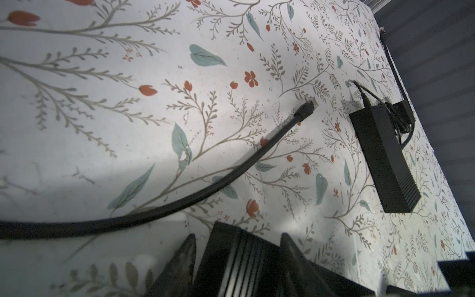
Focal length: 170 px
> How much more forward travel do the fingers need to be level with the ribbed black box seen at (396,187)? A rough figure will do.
~11 cm.
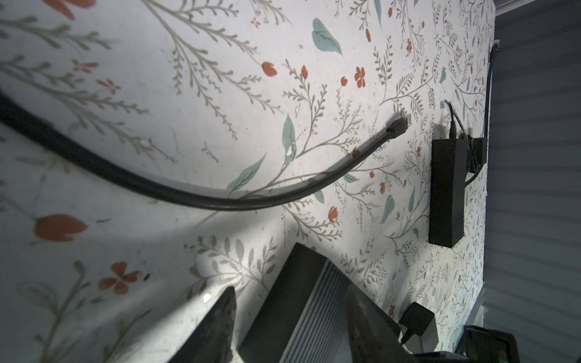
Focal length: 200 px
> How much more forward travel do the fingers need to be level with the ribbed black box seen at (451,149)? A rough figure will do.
~20 cm.
